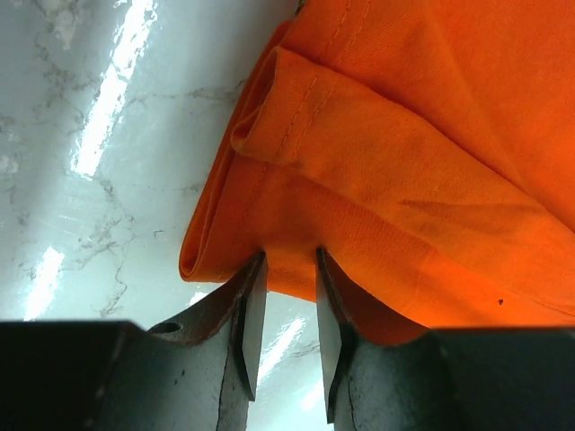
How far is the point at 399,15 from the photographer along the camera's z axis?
113 mm

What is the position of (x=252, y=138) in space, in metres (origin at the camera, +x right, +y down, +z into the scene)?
(-0.013, -0.026, 0.116)

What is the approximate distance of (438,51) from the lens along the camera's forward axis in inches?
4.75

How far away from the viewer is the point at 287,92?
0.112 meters

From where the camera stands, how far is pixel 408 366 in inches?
1.61

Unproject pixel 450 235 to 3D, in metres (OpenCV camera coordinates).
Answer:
(0.068, 0.008, 0.151)

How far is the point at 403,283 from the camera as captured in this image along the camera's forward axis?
162 mm

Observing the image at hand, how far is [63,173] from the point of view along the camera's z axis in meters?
0.118

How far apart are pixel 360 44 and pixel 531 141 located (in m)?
0.088

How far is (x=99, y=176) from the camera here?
4.76 inches

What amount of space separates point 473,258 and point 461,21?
0.097 metres

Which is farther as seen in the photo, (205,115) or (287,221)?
(287,221)

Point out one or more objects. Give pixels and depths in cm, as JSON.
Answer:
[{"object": "orange t-shirt", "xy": [404, 135], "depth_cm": 12.8}]

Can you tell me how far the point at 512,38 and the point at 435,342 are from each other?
0.448 ft

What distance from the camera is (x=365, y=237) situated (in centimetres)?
14.8

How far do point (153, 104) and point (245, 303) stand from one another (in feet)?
0.232

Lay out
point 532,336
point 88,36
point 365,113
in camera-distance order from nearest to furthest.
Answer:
point 532,336 < point 88,36 < point 365,113

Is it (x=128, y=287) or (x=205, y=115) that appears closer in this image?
(x=205, y=115)
